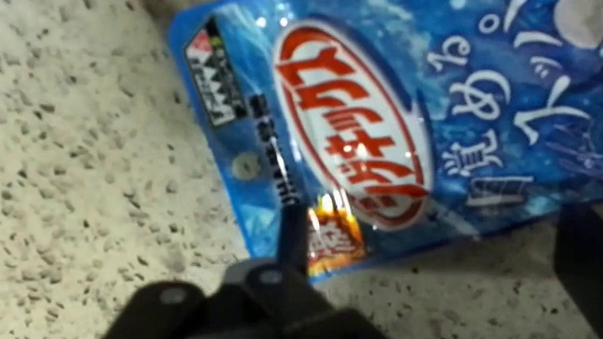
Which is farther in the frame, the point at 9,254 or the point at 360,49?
the point at 9,254

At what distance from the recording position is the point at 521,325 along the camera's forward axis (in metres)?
0.190

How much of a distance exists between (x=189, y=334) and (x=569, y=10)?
0.115 meters

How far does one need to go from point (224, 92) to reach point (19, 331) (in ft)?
0.336

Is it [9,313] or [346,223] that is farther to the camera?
[9,313]

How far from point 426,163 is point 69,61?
0.318 ft

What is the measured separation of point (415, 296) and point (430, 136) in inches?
2.30

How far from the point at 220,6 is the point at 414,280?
9.9 cm

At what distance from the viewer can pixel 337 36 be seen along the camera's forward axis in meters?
0.147

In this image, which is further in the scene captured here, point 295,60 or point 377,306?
point 377,306

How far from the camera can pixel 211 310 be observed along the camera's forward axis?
119 mm

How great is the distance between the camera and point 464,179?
0.158m

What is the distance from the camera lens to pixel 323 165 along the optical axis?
0.516 ft

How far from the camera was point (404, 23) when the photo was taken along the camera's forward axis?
0.145 meters

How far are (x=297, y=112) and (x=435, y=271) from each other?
0.069 metres

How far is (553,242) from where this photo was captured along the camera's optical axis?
0.180 metres

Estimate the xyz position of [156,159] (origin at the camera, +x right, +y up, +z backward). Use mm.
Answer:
(-40, 3, -168)

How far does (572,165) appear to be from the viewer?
0.157 metres

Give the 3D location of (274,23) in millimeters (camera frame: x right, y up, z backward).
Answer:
(-6, 36, -147)

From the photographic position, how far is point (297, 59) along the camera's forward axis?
0.488 ft

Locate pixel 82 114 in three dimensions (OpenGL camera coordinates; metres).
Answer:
(-0.059, 0.015, -0.164)
